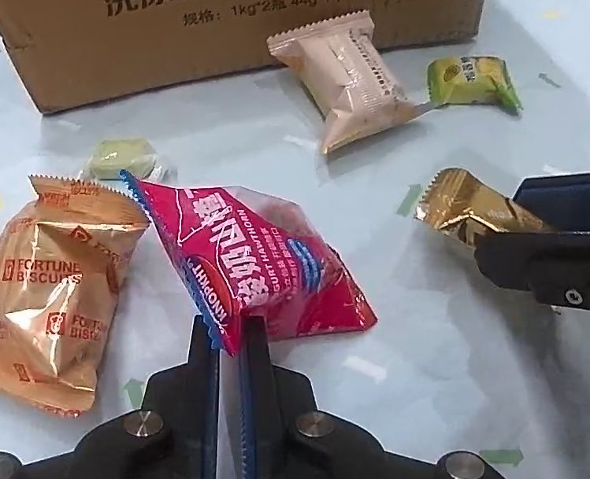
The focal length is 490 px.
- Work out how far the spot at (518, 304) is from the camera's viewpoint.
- 153 millimetres
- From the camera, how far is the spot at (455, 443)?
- 130 millimetres
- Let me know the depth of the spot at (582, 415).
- 130 millimetres
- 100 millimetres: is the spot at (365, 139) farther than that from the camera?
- Yes
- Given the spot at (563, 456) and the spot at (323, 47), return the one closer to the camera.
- The spot at (563, 456)
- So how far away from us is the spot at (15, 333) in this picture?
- 122 millimetres
